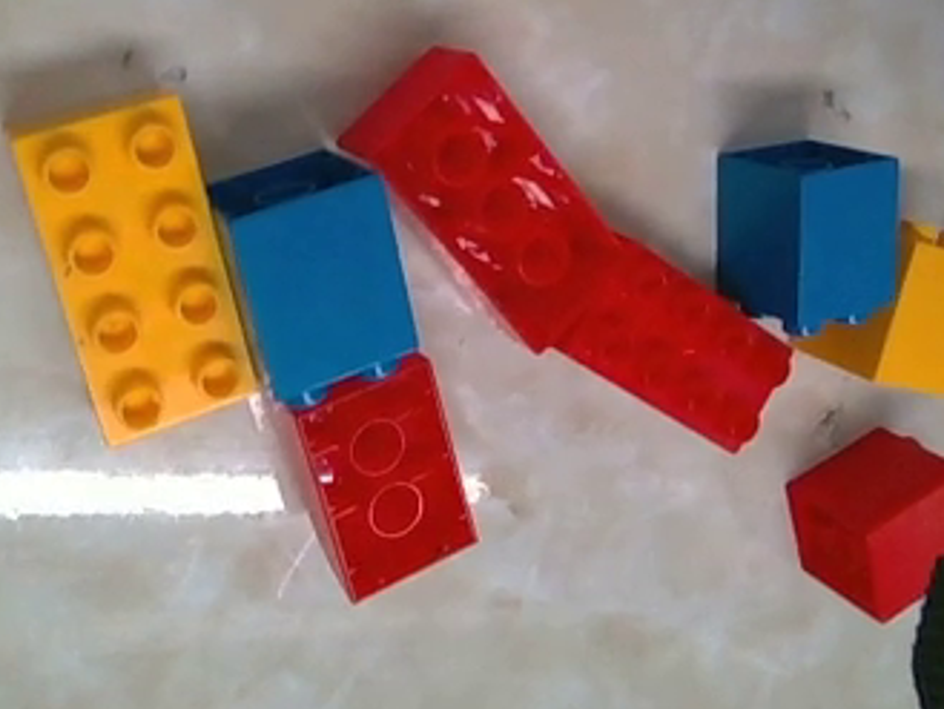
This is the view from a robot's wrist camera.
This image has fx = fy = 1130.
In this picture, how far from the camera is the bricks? about 242 millimetres
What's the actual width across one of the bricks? about 33 millimetres
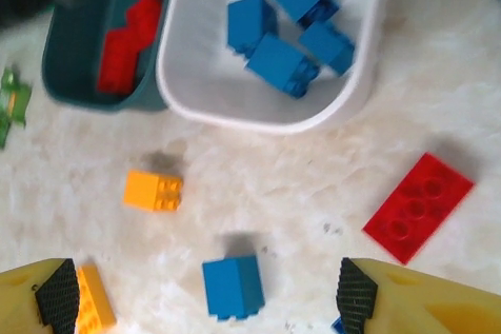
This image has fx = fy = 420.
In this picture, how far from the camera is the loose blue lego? about 298 millimetres
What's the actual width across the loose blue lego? about 44 millimetres
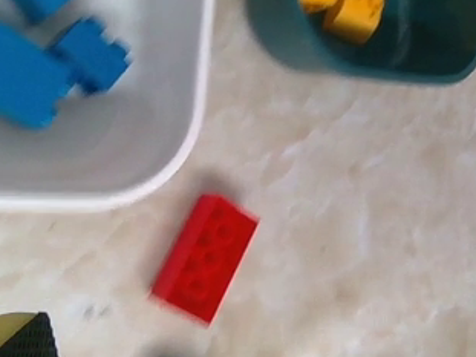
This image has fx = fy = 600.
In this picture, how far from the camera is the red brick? about 323 millimetres
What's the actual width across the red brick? about 36 millimetres
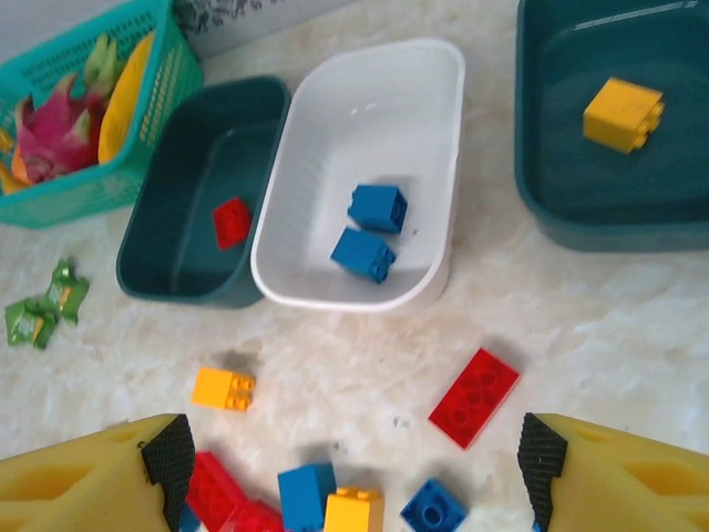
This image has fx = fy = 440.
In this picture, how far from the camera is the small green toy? about 547 millimetres
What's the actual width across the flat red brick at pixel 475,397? about 33 millimetres
